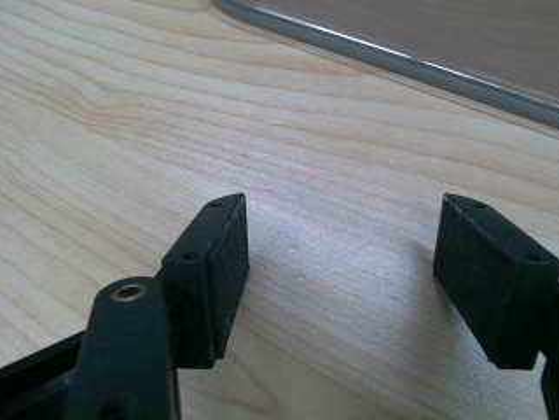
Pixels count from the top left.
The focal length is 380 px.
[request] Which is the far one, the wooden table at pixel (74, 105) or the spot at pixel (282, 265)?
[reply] wooden table at pixel (74, 105)
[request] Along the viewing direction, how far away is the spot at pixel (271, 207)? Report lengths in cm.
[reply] 11.7
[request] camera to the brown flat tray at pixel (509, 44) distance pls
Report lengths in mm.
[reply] 143
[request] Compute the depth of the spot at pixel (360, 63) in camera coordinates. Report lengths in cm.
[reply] 14.5
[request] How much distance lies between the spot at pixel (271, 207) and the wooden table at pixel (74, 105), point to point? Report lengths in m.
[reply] 0.086
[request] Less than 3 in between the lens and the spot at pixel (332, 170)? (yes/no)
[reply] No
